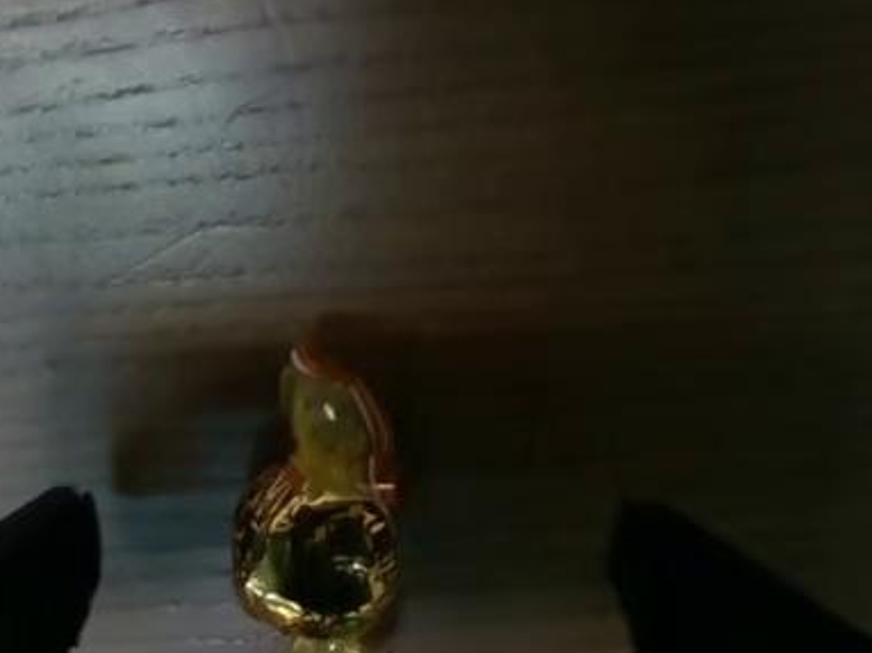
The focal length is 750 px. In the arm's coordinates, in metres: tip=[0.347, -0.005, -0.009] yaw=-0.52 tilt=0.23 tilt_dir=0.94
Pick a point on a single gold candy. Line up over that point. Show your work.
Single gold candy: at (317, 535)
Going straight down, the gripper lands at: (365, 495)
Offset right in the image ≈ -0.006 m
Offset up in the image ≈ 0.001 m
Image right, in the arm's axes = (cos(yaw), sin(yaw)) = (cos(-0.52), sin(-0.52)) = (0.868, -0.497)
Image up, in the arm's axes = (-sin(yaw), cos(yaw)) = (0.497, 0.868)
Move = offset right × image right + offset up × image up = -0.006 × (0.868, -0.497) + 0.001 × (0.497, 0.868) = (-0.005, 0.004) m
Target = tip + move = (0.347, -0.005) + (-0.005, 0.004) = (0.342, -0.001) m
Distance to move = √((-0.005)² + 0.004²) = 0.006 m
Lined up to begin with (within 0.02 m)? 0.006 < 0.02, so yes
